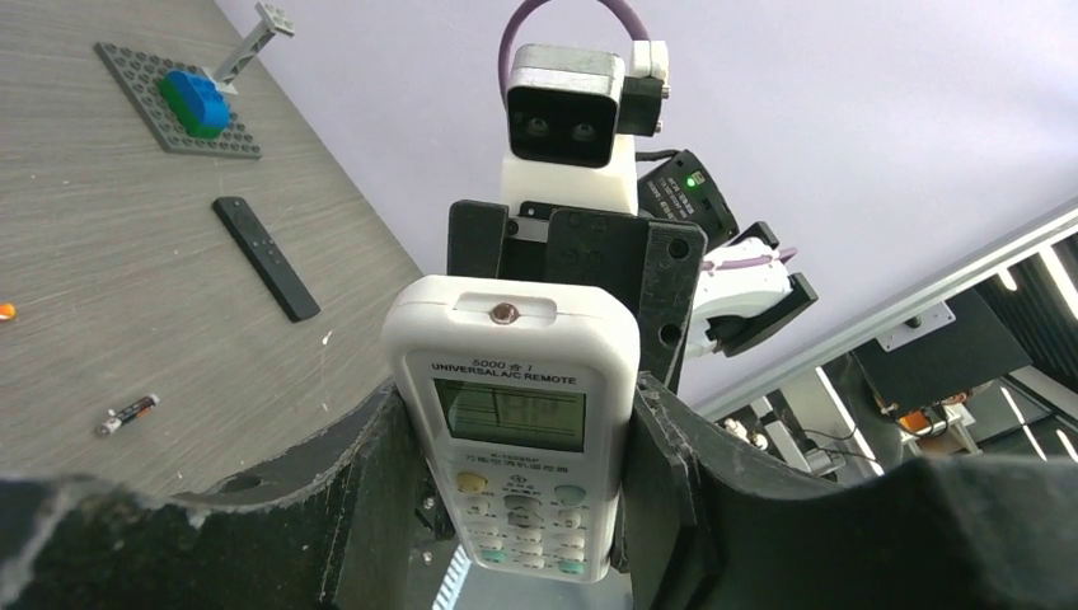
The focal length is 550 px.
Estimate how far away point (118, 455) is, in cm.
36.3
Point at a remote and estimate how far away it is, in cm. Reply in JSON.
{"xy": [252, 238], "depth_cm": 56.7}
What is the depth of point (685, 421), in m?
0.100
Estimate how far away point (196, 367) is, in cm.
44.6
